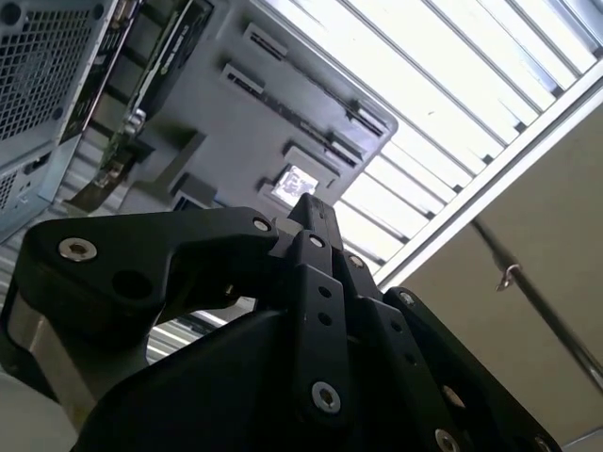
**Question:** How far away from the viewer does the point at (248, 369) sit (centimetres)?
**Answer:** 7.0 cm from the camera.

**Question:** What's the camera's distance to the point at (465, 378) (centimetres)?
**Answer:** 8.8 cm or so.

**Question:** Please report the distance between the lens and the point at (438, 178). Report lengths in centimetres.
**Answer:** Estimated at 38.2 cm.

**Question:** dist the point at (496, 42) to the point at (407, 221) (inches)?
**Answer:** Roughly 7.3 in in a straight line.

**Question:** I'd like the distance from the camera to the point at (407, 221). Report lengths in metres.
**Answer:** About 0.409 m from the camera.

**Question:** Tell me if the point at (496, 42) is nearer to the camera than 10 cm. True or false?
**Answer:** False.

